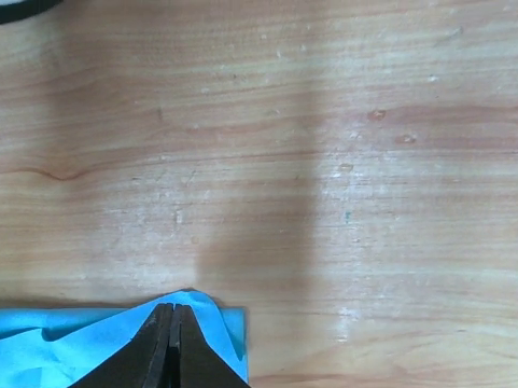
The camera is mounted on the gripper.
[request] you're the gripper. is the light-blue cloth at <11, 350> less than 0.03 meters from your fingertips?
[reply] No.
